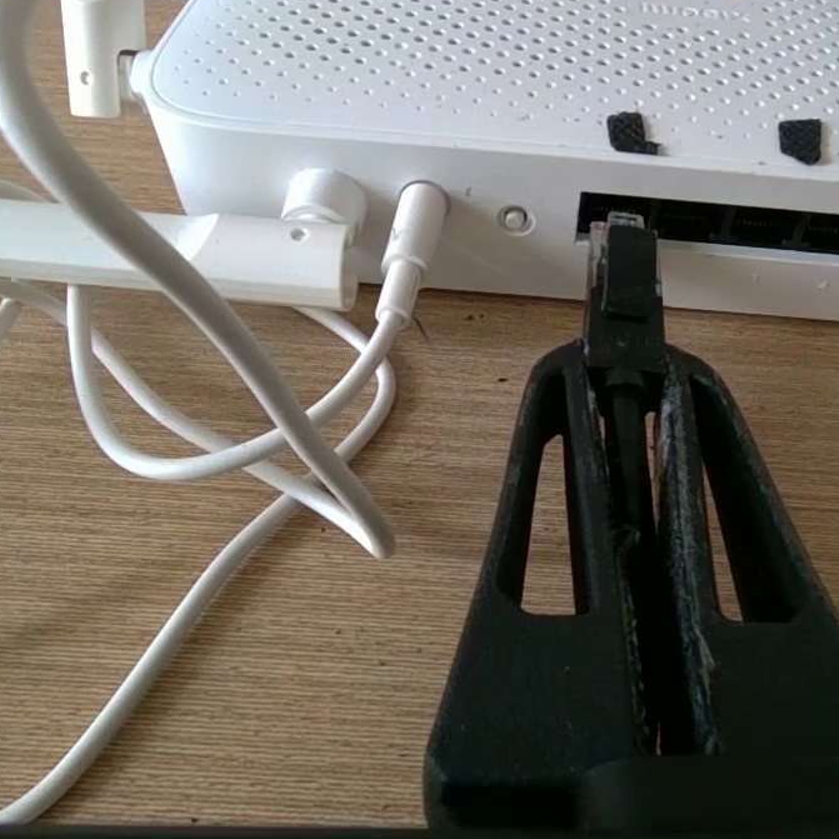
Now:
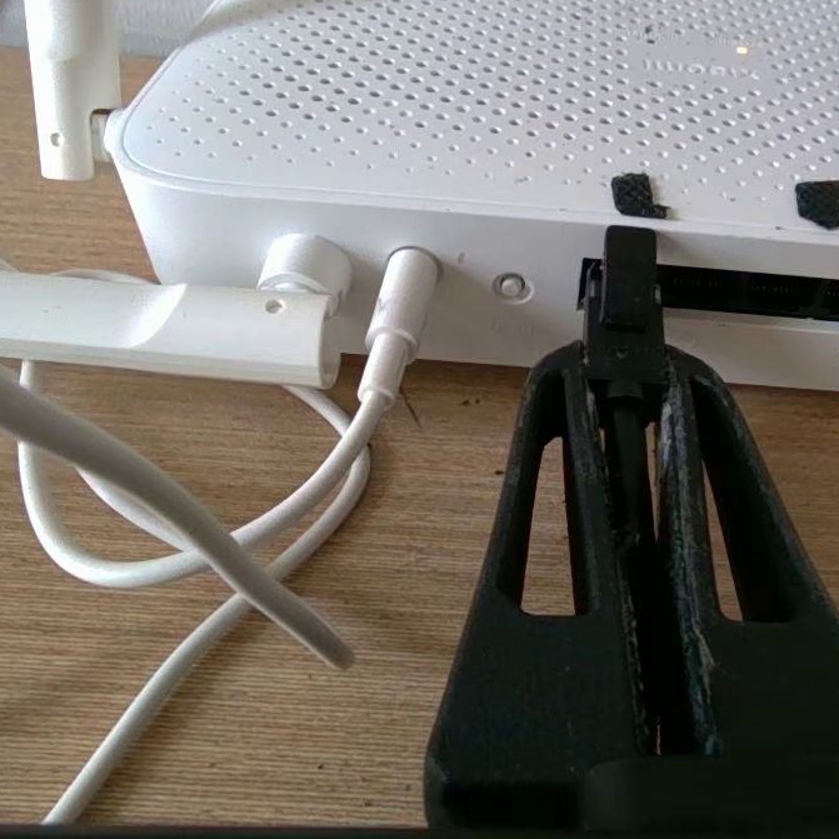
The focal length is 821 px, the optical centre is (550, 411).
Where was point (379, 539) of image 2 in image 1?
[389, 437]
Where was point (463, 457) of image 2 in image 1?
[468, 365]
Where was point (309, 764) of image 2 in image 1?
[328, 630]
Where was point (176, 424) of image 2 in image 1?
[197, 333]
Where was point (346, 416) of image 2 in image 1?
[362, 333]
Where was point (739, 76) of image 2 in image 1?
[731, 19]
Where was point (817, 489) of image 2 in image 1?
[801, 399]
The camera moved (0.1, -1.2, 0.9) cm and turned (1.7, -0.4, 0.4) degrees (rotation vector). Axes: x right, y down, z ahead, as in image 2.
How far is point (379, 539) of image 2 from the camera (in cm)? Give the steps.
In image 1: (389, 437)
Lens distortion: small
With the camera's turn undone = (389, 437) rotated by (-1.7, 0.4, -0.4) degrees = (395, 462)
Parallax in y = 462 − 539 = -77 px
Pixels from centre = 462 − 411 = 51 px
Depth = (focal length × move down − pixels from centre × move ahead) ÷ parallax = (821 × (-1.2) − 51 × 0.9) ÷ (-77) = (-985.2 − 45.9) ÷ (-77) = -1031.1 ÷ (-77) = 13.4 cm
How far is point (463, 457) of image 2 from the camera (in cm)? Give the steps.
In image 1: (468, 365)
Lens distortion: small
With the camera's turn undone = (468, 365) rotated by (-1.7, 0.4, -0.4) degrees = (474, 390)
Parallax in y = 390 − 457 = -67 px
Pixels from centre = 390 − 411 = -21 px
Depth = (focal length × move down − pixels from centre × move ahead) ÷ parallax = (821 × (-1.2) − (-21) × 0.9) ÷ (-67) = (-985.2 − (-18.9)) ÷ (-67) = -966.3 ÷ (-67) = 14.4 cm
